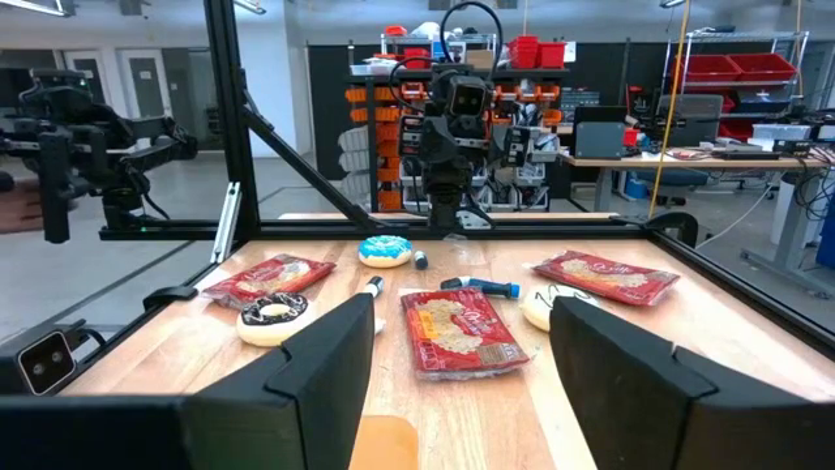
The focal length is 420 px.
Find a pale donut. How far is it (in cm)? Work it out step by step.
Position in the image: (274, 319)
Endpoints: (243, 339), (303, 297)
Apparent size = sqrt((303 - 243)**2 + (339 - 297)**2) = 73 px
Physical size ~ 7.6 cm
Depth = focal length * physical size / apparent size = 420 * 7.6 / 73 = 43.7 cm
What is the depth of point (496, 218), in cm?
83.6
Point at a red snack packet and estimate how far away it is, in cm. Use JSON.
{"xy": [465, 347], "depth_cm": 40.7}
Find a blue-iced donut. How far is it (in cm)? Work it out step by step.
Position in the image: (384, 250)
Endpoints: (359, 251), (411, 251)
Apparent size = 411 - 359 = 52 px
Physical size ~ 7.9 cm
Depth = focal length * physical size / apparent size = 420 * 7.9 / 52 = 63.8 cm
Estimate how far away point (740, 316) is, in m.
0.483
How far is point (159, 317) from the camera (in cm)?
49.8
